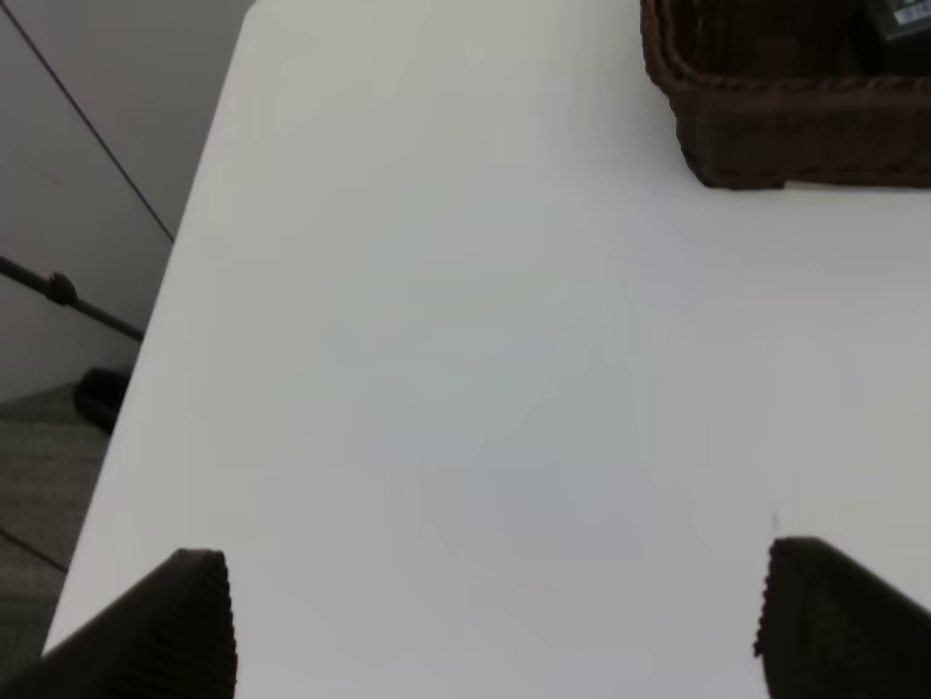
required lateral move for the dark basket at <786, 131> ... Right.
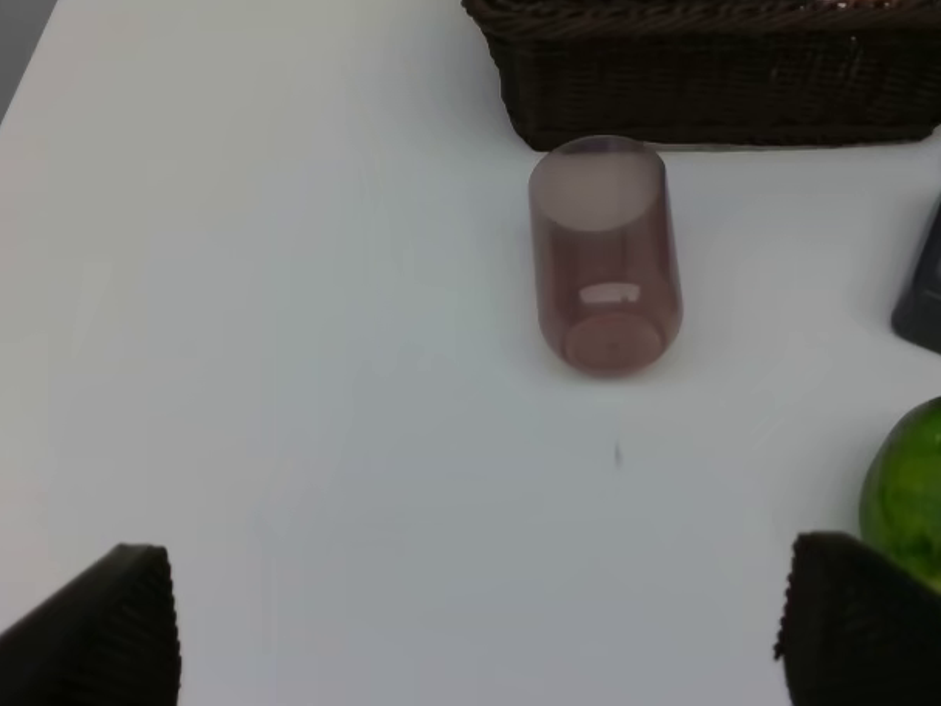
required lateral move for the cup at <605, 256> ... Right.
